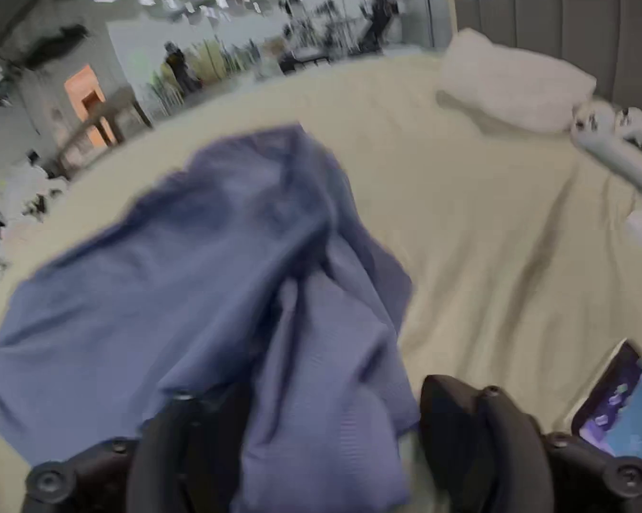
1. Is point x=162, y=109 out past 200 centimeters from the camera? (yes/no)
Yes.
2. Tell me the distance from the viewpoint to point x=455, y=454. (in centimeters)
That's 6.4 centimeters.
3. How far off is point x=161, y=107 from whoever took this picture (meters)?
Roughly 4.921 meters.
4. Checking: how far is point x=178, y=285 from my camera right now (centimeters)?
Approximately 16.0 centimeters.
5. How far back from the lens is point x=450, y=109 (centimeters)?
Roughly 29.3 centimeters.
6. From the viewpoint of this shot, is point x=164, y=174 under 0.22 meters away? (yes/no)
No.
